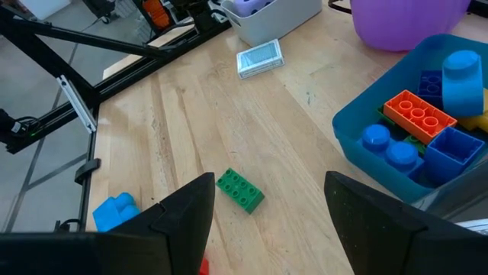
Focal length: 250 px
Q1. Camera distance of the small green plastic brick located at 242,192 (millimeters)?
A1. approximately 323 mm

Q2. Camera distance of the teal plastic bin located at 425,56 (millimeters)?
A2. approximately 311 mm

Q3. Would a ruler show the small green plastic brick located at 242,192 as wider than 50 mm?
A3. nope

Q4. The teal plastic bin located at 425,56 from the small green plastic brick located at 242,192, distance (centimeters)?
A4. approximately 29.2 cm

